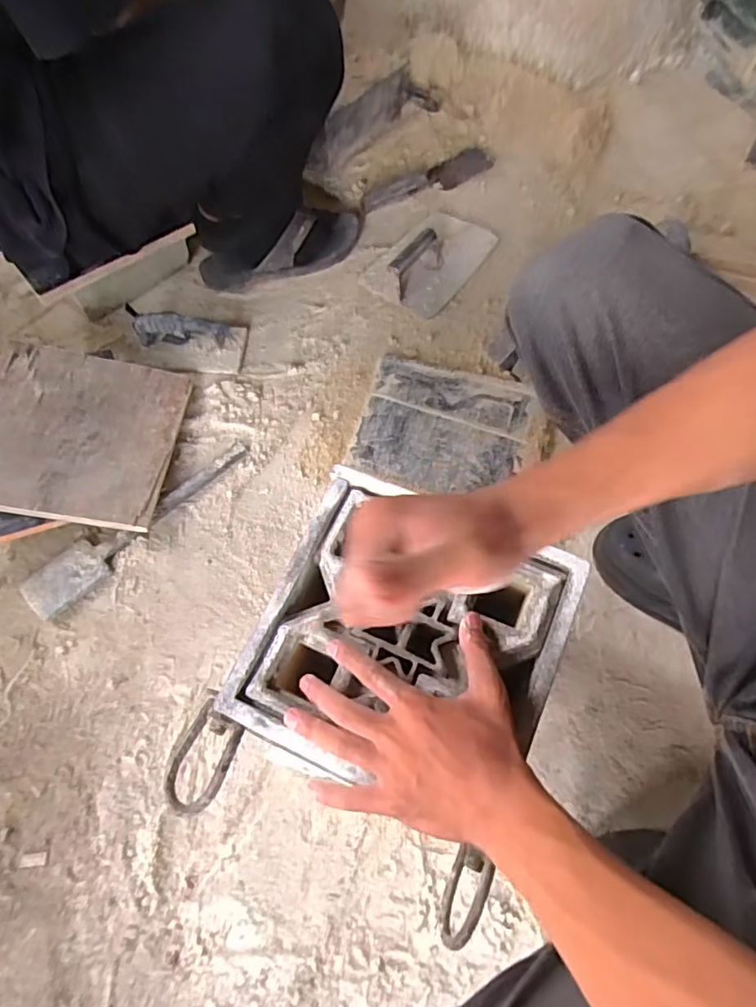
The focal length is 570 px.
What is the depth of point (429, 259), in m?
0.89
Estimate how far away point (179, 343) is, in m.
0.83
